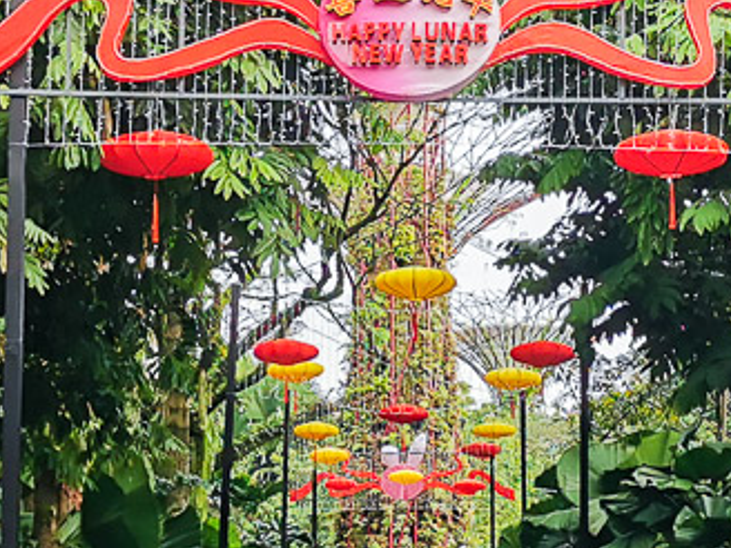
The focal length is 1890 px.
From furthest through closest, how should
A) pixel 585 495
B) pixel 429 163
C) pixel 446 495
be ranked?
1. pixel 446 495
2. pixel 429 163
3. pixel 585 495

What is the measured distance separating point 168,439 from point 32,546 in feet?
5.95

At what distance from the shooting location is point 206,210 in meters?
15.2

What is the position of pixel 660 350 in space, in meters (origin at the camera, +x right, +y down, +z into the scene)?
(2.84, 0.74, 18.04)

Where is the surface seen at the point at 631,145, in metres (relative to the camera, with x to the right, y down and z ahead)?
(1.60, -0.77, 11.34)

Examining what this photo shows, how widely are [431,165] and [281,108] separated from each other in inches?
452

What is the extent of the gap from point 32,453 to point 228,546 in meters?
6.97

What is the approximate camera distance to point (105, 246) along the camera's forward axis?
16.4 m

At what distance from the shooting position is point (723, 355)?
55.9ft

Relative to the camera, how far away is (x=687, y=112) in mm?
14817

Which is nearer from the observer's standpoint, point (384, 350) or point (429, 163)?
point (429, 163)

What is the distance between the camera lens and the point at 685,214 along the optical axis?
14959 mm

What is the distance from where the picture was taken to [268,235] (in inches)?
565

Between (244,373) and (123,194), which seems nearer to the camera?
(123,194)

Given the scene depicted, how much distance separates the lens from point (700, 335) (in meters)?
17.5

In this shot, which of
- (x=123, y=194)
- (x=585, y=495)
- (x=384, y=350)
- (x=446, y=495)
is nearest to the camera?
(x=123, y=194)

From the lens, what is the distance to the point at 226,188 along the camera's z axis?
43.8 feet

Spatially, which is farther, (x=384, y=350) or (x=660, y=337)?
(x=384, y=350)

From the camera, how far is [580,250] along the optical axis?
685 inches

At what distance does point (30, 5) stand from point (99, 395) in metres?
6.56

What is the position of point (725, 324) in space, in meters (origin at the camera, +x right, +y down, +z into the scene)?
(3.33, 0.46, 17.33)

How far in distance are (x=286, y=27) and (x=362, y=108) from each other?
647cm

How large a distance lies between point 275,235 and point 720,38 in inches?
143
